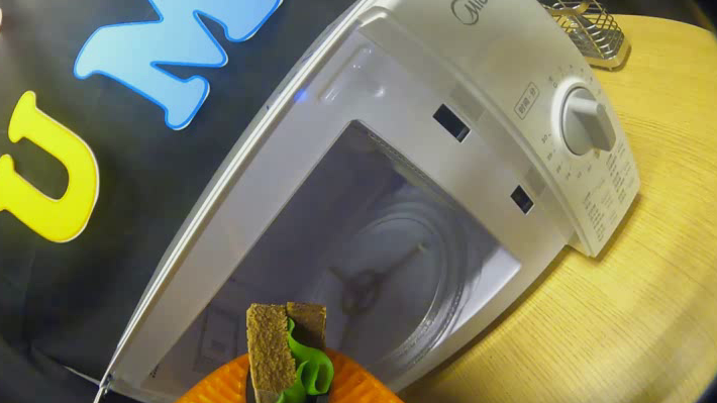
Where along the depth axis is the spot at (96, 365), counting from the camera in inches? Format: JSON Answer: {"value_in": 22.8}
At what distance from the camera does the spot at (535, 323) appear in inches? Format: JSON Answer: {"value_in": 8.8}
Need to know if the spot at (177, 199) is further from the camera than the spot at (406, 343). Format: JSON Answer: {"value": true}
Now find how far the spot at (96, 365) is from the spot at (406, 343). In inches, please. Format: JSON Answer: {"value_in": 35.0}
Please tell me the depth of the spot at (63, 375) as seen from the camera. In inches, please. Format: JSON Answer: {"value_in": 19.8}
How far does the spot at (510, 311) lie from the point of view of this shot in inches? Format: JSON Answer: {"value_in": 9.7}
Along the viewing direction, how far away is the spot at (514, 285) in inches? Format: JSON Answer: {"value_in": 9.0}
